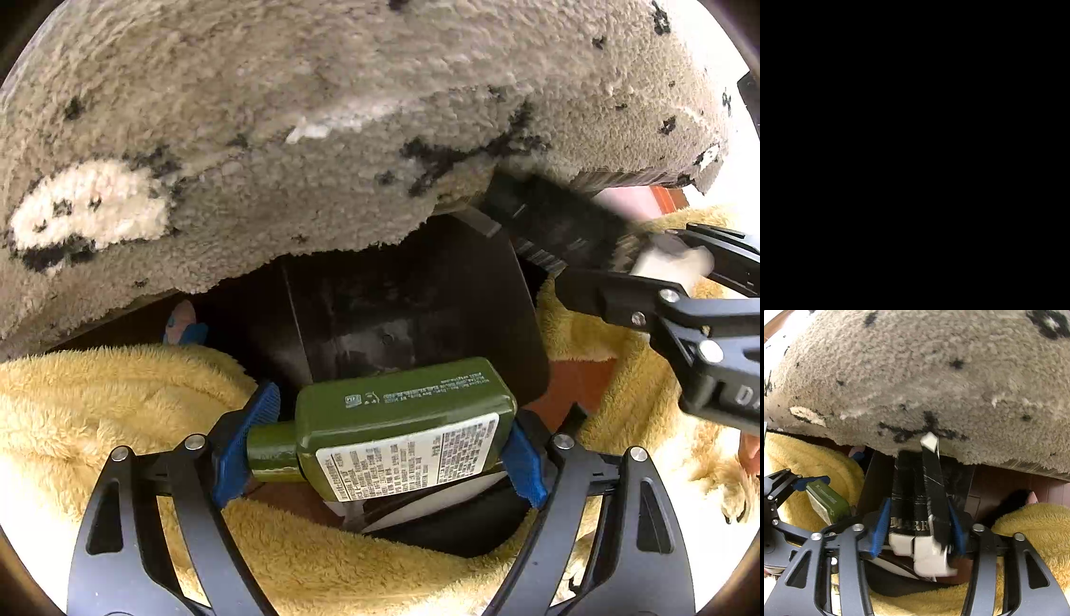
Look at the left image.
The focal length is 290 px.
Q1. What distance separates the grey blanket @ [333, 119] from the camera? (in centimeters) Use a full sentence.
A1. The camera sees the grey blanket @ [333, 119] at a depth of 8.5 cm.

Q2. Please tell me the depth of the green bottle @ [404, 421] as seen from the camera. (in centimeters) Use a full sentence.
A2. Looking through the camera, the green bottle @ [404, 421] is about 6.9 cm away.

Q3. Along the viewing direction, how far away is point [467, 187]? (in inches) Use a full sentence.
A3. The distance between the lens and point [467, 187] is 6.5 in.

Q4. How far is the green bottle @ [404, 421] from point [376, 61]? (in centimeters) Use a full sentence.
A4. The direct distance between the green bottle @ [404, 421] and point [376, 61] works out to 10.6 cm.

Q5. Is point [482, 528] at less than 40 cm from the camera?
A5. Yes.

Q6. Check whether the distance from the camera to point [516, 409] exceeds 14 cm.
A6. No.

